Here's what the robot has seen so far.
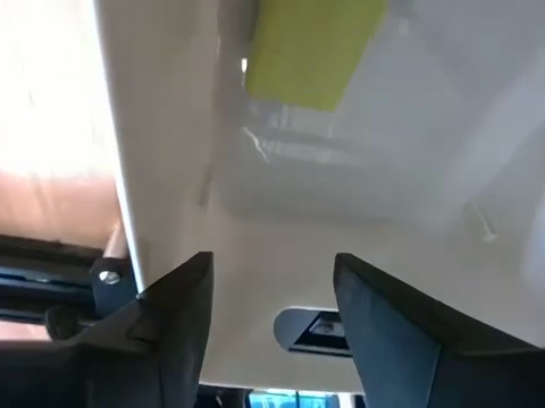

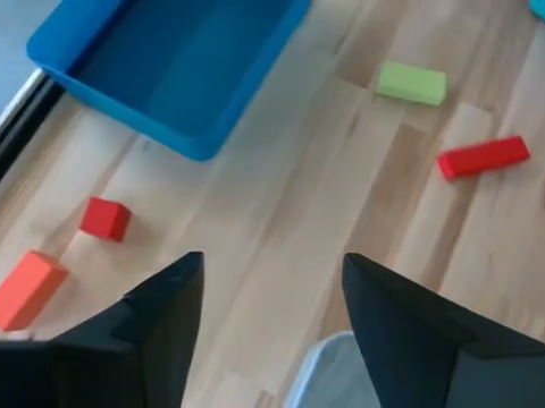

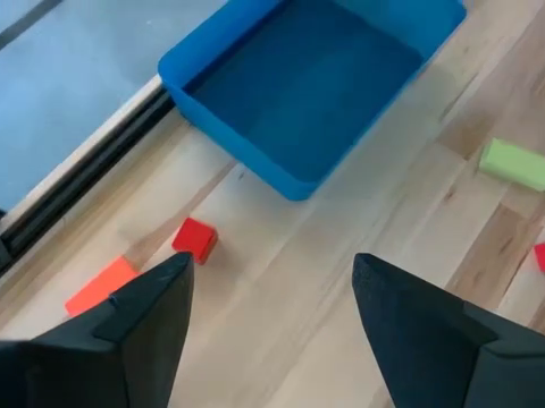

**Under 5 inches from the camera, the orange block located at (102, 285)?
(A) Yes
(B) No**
B

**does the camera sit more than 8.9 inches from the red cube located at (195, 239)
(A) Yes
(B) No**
A

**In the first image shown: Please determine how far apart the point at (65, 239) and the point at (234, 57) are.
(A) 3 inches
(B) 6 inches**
B

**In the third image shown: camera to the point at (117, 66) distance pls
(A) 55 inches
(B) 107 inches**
A

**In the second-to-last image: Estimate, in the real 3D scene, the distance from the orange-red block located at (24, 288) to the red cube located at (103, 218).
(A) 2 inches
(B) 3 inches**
B

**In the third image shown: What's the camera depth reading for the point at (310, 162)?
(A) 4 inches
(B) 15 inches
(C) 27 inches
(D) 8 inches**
B

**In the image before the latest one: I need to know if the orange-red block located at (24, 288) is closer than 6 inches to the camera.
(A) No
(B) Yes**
A

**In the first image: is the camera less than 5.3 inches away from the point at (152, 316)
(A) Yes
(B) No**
A

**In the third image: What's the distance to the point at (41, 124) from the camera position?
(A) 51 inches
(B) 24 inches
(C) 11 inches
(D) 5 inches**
A

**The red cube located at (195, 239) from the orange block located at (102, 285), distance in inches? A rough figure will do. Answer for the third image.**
3 inches

